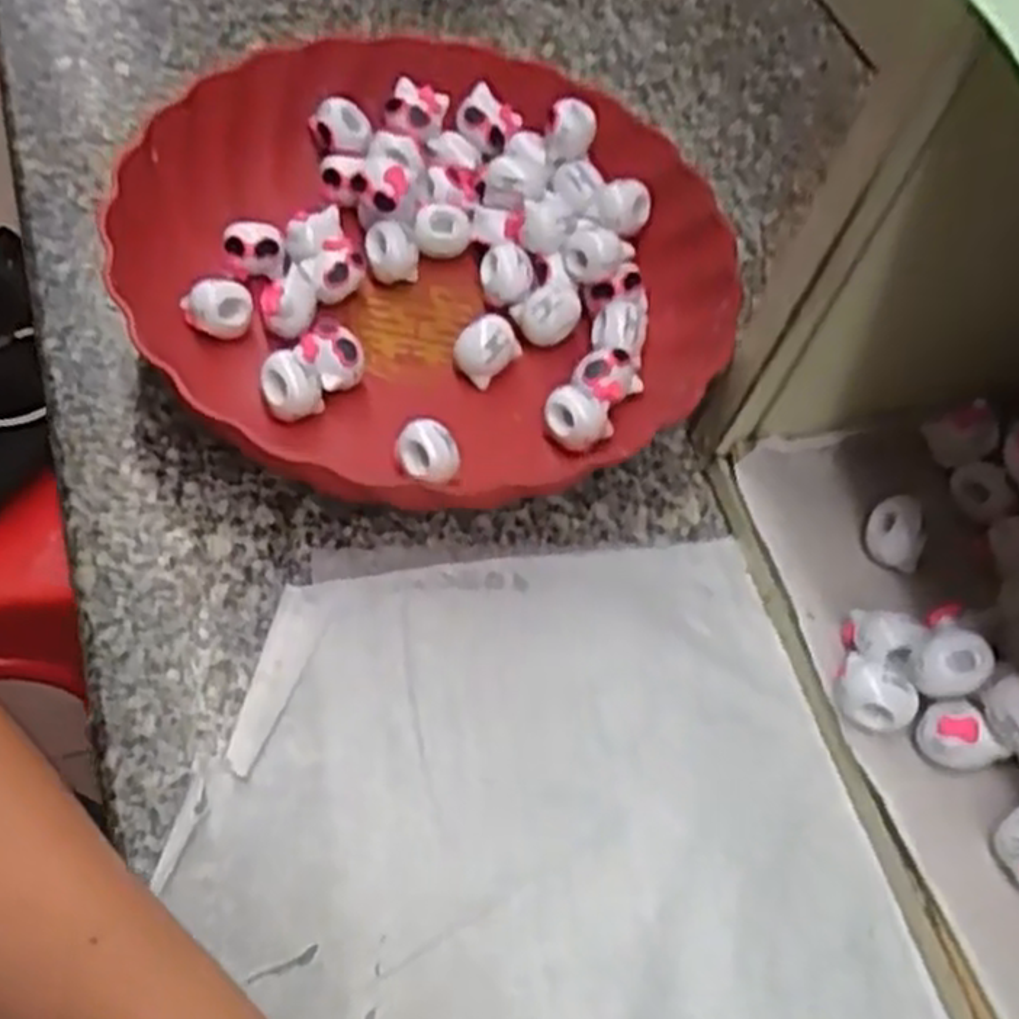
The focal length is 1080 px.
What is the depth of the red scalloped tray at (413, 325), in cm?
44.1
